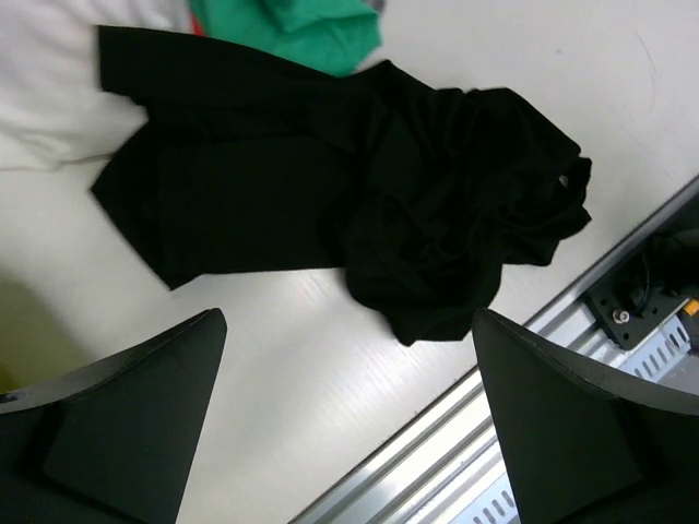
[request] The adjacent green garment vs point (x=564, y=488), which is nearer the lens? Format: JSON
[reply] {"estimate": "point (x=564, y=488)"}
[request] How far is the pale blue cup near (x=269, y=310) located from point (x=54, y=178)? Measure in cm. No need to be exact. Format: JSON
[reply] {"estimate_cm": null}
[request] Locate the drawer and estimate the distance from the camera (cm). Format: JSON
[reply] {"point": null, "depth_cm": null}
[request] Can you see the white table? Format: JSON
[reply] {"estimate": true}
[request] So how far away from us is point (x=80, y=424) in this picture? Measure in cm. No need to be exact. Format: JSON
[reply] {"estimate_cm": 7}
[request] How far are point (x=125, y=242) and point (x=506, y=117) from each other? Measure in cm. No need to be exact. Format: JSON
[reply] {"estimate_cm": 31}
